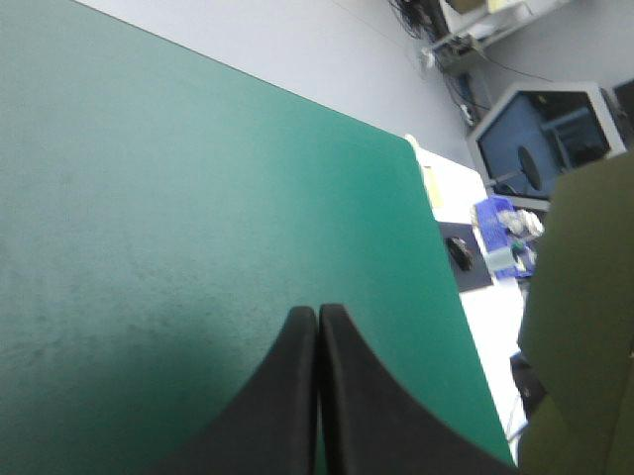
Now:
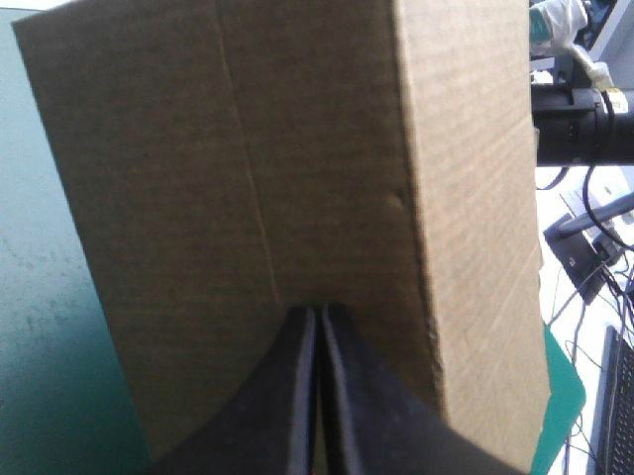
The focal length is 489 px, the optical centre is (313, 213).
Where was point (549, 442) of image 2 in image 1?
out of view
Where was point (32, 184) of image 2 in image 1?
[156, 209]
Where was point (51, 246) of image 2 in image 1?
[160, 269]
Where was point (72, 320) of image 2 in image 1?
[165, 342]
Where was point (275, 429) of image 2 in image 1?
on the gripper
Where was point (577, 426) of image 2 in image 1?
out of view
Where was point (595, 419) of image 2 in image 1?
out of view
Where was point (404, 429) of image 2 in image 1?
on the gripper
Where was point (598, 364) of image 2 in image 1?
out of view
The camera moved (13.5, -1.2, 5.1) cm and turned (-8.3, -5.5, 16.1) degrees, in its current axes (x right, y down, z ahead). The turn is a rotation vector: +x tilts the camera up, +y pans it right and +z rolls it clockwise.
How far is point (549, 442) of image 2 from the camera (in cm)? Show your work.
In image 1: out of view, so can't triangulate
Estimated depth: about 61.2 cm
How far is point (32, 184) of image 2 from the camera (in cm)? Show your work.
In image 1: (156, 209)
Lens distortion: small
Corrected for the turn = (156, 209) rotated by (8.3, 5.5, -16.1) degrees = (200, 176)
Parallax in x = 200 - 32 = 168 px
Pixels from centre = 200 - 313 = -113 px
Depth = (focal length * move right - pixels from centre * move ahead) / parallax = (489 * 13.5 - (-113) * 5.1) / 168 = (6601.5 - (-576.3)) / 168 = 7177.8 / 168 = 42.7 cm
